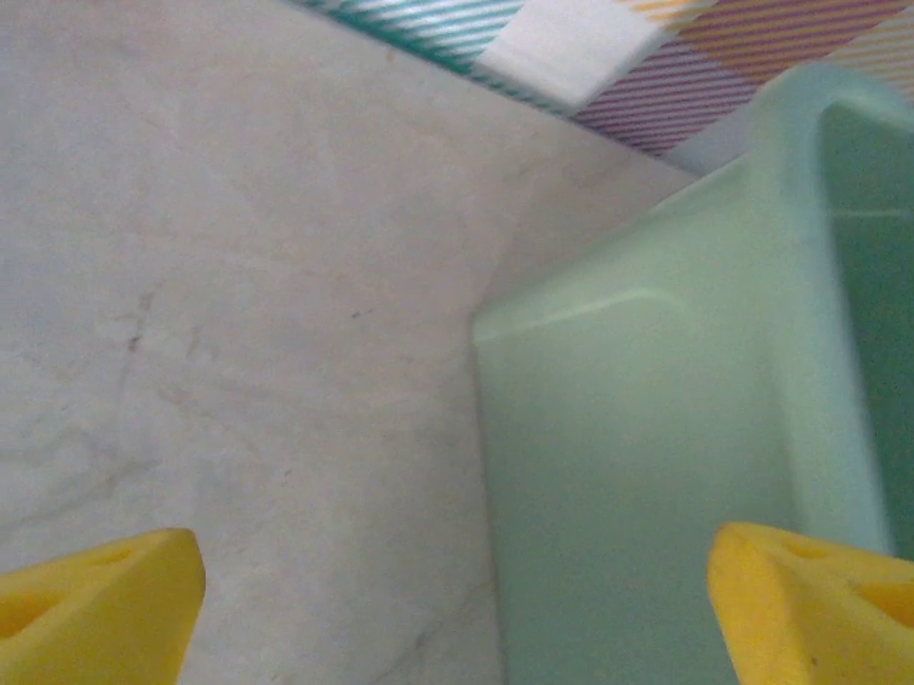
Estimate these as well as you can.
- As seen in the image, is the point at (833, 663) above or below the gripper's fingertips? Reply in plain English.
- In the image, the point at (833, 663) is below the gripper's fingertips.
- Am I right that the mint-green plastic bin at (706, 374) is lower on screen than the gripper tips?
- No.
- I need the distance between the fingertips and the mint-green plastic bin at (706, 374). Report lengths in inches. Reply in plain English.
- The gap between the jaw tips and the mint-green plastic bin is about 4.5 inches.
